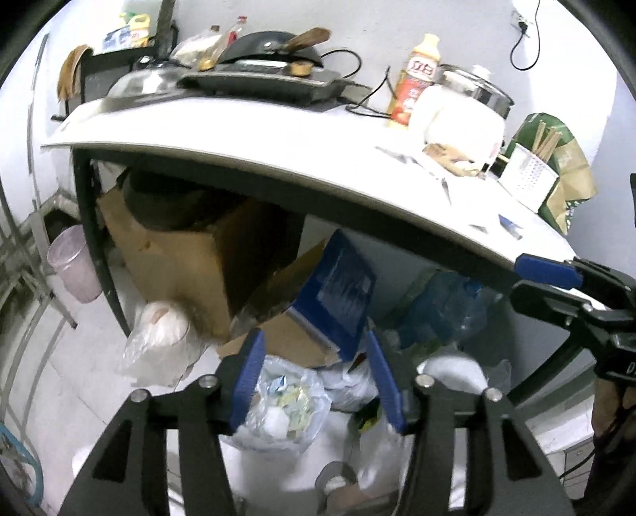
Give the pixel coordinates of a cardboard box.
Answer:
(179, 258)

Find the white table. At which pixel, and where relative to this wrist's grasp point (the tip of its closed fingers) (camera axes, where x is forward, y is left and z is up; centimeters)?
[278, 135], offset (10.8, 3.9, 18.5)

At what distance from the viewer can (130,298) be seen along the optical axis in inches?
31.41

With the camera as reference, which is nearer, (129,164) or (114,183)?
(129,164)

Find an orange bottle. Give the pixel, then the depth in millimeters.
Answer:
(417, 79), 308 millimeters

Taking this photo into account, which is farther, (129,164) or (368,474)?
(368,474)

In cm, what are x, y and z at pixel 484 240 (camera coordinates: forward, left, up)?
(18.0, -15.2, 2.8)

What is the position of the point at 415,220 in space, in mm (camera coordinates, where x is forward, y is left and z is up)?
(181, -81, 40)

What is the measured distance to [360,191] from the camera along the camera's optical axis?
7.08 inches

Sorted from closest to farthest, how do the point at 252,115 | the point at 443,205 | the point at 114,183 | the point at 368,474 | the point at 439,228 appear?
the point at 439,228
the point at 443,205
the point at 252,115
the point at 368,474
the point at 114,183

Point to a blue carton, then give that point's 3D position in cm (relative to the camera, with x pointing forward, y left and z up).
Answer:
(338, 294), at (51.0, -5.0, -4.8)

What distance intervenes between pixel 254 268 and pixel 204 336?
28.8cm

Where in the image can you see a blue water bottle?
[441,302]

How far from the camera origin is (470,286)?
62.4 cm

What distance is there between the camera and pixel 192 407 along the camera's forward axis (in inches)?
2.48

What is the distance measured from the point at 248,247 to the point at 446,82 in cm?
60.0

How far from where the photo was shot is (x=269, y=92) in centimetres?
38.6

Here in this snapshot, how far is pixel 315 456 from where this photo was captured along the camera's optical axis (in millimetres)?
581

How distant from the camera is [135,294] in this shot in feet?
2.67

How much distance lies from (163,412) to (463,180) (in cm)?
31.1

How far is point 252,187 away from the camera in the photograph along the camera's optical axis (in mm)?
209

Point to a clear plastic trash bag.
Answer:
[282,409]

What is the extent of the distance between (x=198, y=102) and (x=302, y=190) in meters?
0.37
